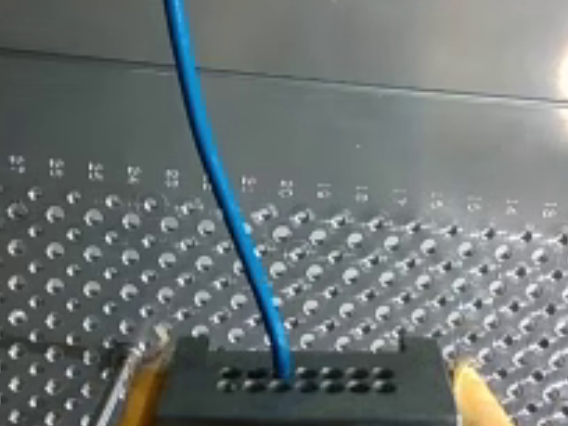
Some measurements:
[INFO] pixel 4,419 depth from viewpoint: 18.6 in
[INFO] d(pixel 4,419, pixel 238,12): 10.2 in
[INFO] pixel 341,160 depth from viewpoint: 17.2 in
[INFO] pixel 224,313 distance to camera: 18.0 in
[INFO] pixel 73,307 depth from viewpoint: 18.1 in
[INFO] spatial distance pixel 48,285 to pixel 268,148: 5.5 in
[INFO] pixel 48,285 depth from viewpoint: 17.9 in
